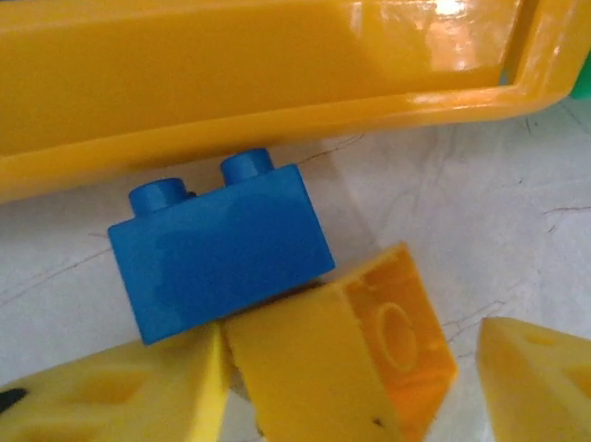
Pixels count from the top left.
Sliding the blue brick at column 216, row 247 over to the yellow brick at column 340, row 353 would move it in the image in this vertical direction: down.
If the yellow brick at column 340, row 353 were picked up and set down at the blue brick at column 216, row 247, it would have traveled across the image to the left.
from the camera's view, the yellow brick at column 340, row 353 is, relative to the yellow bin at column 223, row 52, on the right.
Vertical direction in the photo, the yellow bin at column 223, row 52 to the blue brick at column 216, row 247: down.
